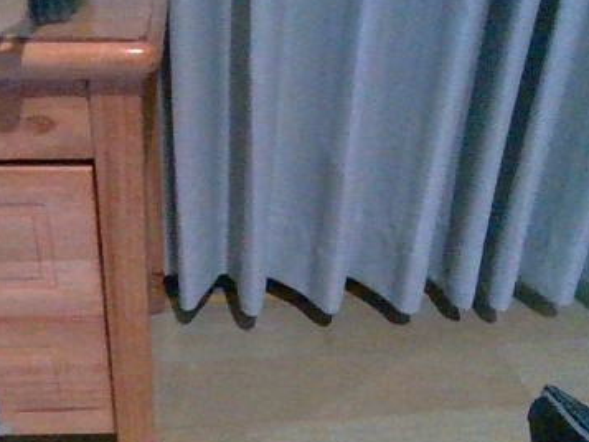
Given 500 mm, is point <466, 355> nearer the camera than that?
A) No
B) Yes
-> A) No
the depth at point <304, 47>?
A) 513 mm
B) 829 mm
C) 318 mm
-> B) 829 mm
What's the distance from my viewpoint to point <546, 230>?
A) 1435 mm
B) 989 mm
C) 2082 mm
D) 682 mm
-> B) 989 mm
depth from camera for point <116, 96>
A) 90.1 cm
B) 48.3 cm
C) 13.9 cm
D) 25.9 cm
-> B) 48.3 cm
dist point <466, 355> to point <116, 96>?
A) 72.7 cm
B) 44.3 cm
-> A) 72.7 cm
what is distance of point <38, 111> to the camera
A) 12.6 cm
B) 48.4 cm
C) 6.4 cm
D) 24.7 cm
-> B) 48.4 cm
